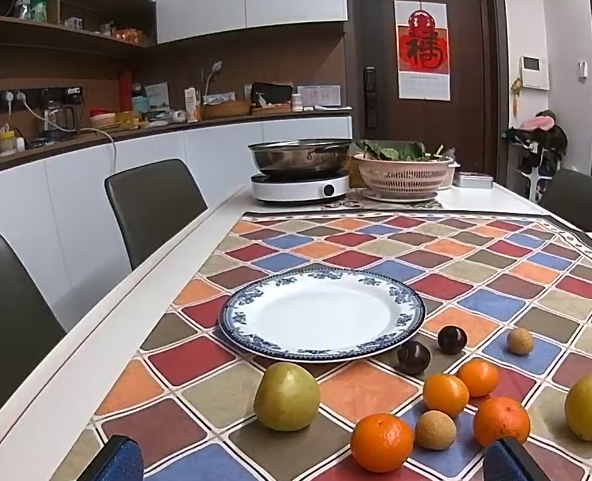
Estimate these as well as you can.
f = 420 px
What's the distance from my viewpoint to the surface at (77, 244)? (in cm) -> about 119.1 cm
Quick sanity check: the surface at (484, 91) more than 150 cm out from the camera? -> yes
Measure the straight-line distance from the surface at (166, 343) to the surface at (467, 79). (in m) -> about 2.587 m
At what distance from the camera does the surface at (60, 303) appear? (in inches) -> about 42.8 in
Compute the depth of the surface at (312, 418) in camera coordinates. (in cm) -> about 27.1 cm
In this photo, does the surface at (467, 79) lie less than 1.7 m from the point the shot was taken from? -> no
